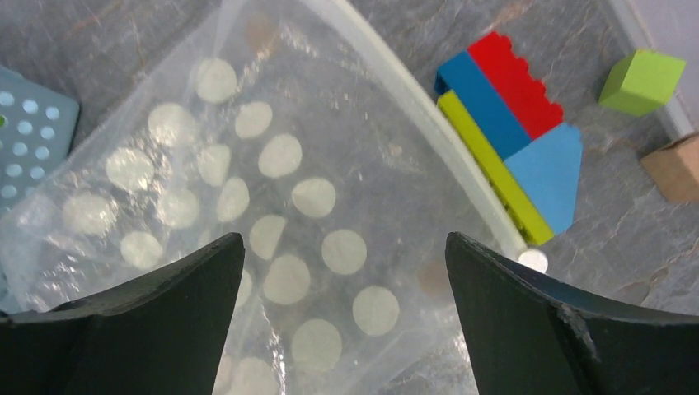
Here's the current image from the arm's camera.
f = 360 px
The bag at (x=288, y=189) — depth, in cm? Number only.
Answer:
24.3
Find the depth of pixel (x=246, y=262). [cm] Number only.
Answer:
24.5
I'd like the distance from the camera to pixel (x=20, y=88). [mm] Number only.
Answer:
236
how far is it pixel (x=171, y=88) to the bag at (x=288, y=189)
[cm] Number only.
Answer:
12.1
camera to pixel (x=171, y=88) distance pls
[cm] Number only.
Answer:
26.4
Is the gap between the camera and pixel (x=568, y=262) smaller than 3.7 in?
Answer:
Nope
